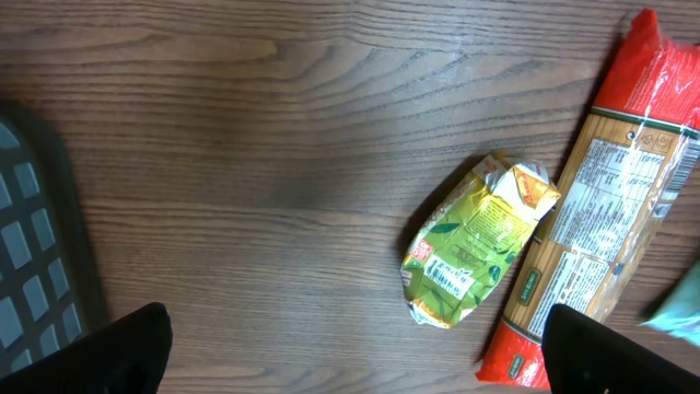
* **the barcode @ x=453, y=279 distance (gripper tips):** 7.3 inches.
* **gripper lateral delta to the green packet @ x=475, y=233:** 3.4 inches right.
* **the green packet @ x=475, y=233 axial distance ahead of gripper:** 5.4 inches.
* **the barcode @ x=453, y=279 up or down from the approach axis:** Down.
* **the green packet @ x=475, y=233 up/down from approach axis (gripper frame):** 2.3 inches down.
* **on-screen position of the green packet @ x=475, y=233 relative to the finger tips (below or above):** Above.
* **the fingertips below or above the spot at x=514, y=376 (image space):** Above.
